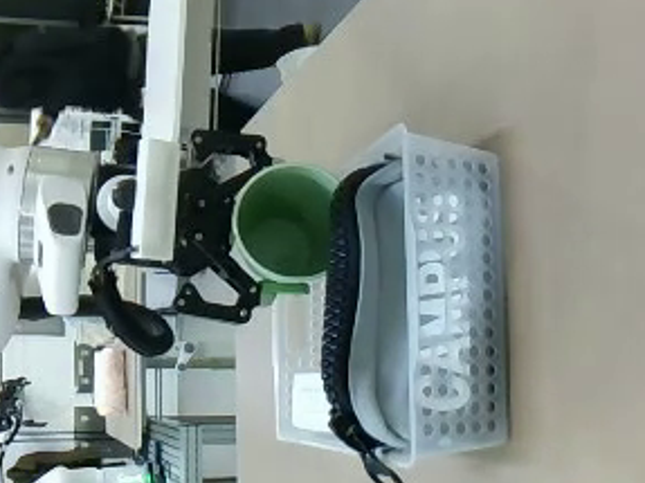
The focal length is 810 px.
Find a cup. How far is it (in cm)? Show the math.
Pixel: (282, 210)
Opposite edges: (273, 298), (288, 164)
Size in pixels = sqrt((288 - 273)**2 + (298 - 164)**2) = 135 px
True size ~ 10.2 cm
Depth = focal length * true size / size in pixels = 810 * 10.2 / 135 = 61.2 cm
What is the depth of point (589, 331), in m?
0.44
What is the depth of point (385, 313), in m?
0.53
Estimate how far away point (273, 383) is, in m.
1.02
